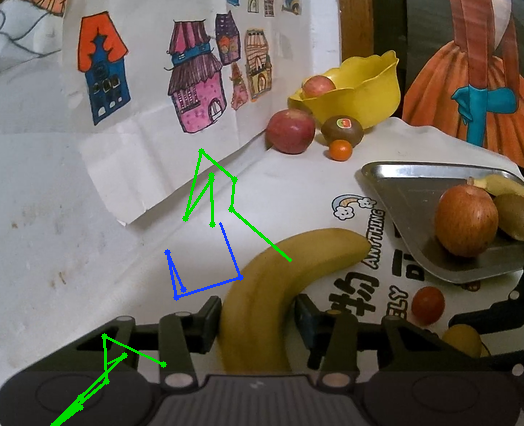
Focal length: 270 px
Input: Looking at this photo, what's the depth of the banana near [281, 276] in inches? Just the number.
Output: 6.0
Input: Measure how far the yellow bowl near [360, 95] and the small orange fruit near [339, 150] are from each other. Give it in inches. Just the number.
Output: 4.3
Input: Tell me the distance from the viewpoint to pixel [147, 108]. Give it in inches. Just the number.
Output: 7.4
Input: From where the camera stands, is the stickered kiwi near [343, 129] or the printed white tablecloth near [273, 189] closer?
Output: printed white tablecloth
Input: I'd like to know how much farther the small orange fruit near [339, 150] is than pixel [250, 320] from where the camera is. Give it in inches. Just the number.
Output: 8.9
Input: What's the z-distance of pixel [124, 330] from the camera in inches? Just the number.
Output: 3.1
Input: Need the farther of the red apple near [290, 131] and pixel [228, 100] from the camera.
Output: red apple near [290, 131]
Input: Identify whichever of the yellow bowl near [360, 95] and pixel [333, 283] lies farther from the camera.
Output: yellow bowl near [360, 95]
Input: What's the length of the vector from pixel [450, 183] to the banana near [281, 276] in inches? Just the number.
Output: 11.8
